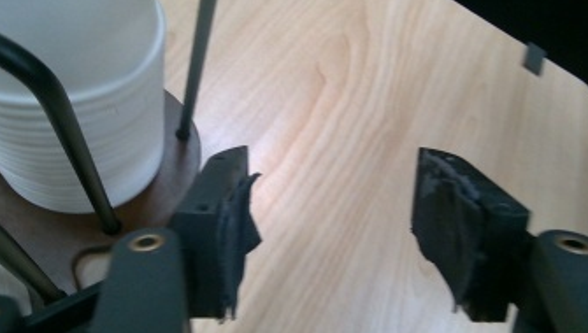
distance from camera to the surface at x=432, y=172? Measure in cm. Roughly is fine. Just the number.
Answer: 10
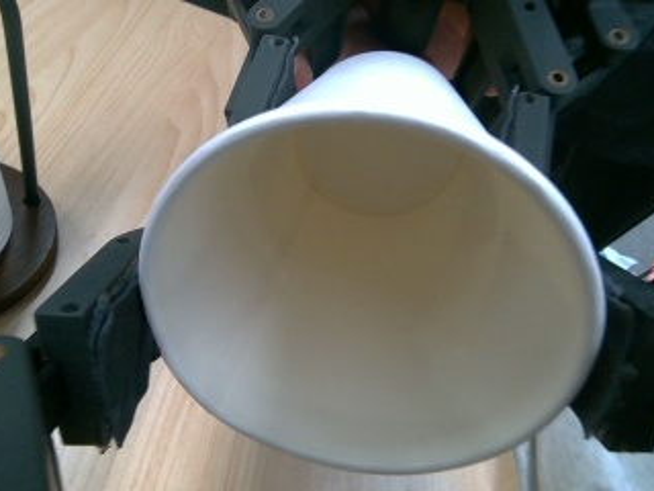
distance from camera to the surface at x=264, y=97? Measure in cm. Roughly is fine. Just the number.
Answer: 11
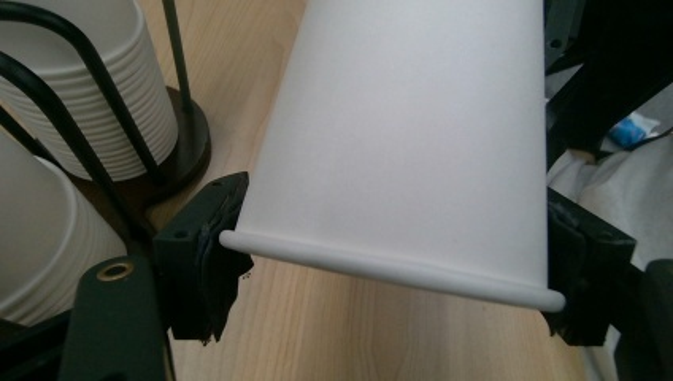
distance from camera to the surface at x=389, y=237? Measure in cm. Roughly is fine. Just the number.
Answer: 6
